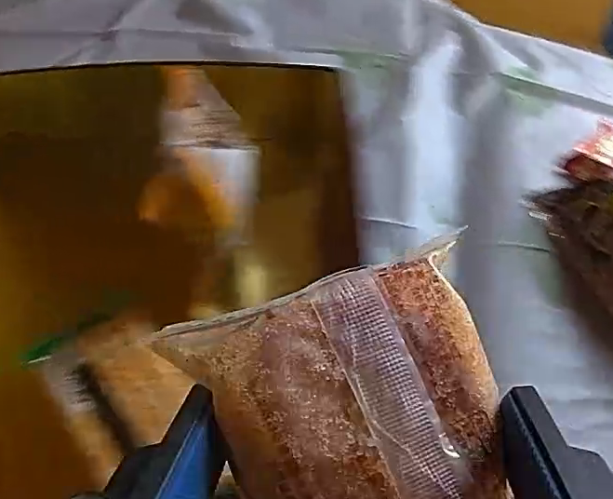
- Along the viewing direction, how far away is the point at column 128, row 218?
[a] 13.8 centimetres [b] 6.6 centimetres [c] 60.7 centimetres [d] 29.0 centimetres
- [d] 29.0 centimetres
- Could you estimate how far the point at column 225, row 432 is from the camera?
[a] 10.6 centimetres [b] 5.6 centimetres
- [a] 10.6 centimetres
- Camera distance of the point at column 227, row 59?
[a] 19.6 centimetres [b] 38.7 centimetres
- [b] 38.7 centimetres
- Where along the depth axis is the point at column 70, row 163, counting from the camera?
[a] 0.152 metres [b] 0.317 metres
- [b] 0.317 metres
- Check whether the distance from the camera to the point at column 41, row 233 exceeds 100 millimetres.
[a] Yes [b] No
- [a] Yes
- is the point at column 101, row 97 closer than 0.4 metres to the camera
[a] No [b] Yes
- [b] Yes
